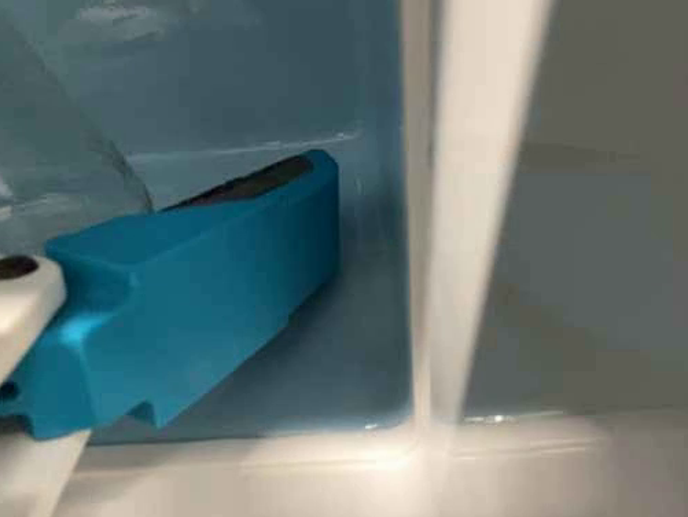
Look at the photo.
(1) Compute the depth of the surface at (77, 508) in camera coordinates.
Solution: 127 mm or so.
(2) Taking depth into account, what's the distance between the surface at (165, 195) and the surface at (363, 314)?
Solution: 79 mm or so.
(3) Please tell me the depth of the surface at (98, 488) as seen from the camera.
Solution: About 130 mm from the camera.
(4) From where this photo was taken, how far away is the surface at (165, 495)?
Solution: Close to 127 mm.
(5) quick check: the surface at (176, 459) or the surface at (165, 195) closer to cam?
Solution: The surface at (176, 459) sits closer.
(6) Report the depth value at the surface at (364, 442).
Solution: Looks like 130 mm.
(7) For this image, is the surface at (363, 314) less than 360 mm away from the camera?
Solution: Yes.
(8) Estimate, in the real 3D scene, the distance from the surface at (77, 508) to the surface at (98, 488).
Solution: Just about 5 mm.
